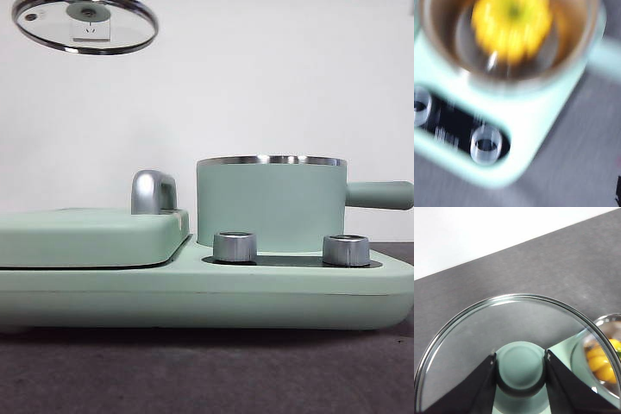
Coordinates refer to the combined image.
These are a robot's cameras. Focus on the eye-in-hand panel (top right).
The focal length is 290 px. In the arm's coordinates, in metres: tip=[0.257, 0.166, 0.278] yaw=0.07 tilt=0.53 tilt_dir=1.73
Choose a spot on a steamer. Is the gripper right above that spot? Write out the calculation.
Steamer: pixel (591, 41)
Where the gripper would land: (516, 172)
Gap right in the picture ≈ 0.063 m
Gap up in the picture ≈ 0.113 m
Picture right, in the arm's axes = (cos(yaw), sin(yaw)) = (cos(0.07), sin(0.07)) = (0.998, 0.070)
Picture up, in the arm's axes = (-sin(yaw), cos(yaw)) = (-0.070, 0.998)
Move = gap right · picture right + gap up · picture up = 0.063 · (0.998, 0.070) + 0.113 · (-0.070, 0.998) = (0.055, 0.117) m
New position = tip + move = (0.257, 0.166) + (0.055, 0.117) = (0.312, 0.283) m
Distance to move = √(0.055² + 0.117²) = 0.129 m
Lined up (within 0.02 m)? 0.129 ≥ 0.02, so no
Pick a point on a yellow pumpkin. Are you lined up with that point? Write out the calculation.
Yellow pumpkin: pixel (511, 19)
Where the gripper would land: (516, 172)
Gap right in the picture ≈ -0.006 m
Gap up in the picture ≈ 0.148 m
Picture right, in the arm's axes = (cos(yaw), sin(yaw)) = (cos(0.07), sin(0.07)) = (0.998, 0.070)
Picture up, in the arm's axes = (-sin(yaw), cos(yaw)) = (-0.070, 0.998)
Move = gap right · picture right + gap up · picture up = -0.006 · (0.998, 0.070) + 0.148 · (-0.070, 0.998) = (-0.016, 0.147) m
New position = tip + move = (0.257, 0.166) + (-0.016, 0.147) = (0.241, 0.313) m
Distance to move = √((-0.016)² + 0.147²) = 0.148 m
Lined up (within 0.02 m)? 0.148 ≥ 0.02, so no
